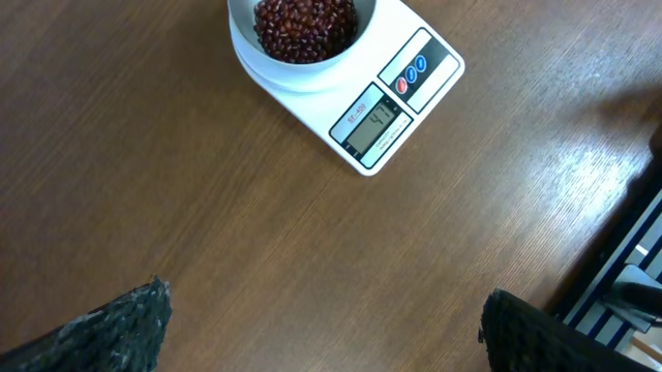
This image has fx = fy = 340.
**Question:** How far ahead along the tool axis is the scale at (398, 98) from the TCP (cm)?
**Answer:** Still 26.3 centimeters.

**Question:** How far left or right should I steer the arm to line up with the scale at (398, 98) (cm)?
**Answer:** Best guess: 6.6 centimeters to the right.

